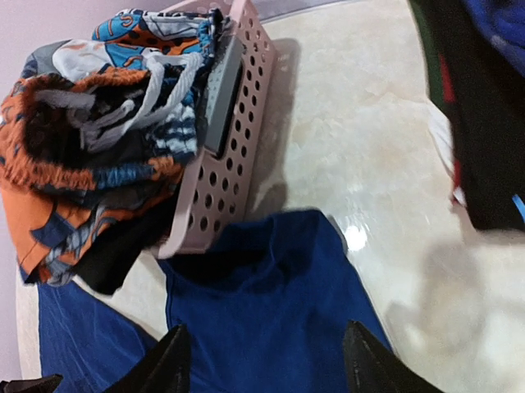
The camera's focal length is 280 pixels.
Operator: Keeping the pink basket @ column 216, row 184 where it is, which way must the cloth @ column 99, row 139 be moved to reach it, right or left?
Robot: right
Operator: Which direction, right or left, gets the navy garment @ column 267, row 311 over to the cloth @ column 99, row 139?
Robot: left
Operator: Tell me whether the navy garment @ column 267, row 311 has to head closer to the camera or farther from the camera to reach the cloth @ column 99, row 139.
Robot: closer
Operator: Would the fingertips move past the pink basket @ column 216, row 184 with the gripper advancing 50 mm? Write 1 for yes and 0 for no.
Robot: 0
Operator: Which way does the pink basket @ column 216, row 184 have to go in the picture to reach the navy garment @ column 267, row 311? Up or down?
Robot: down
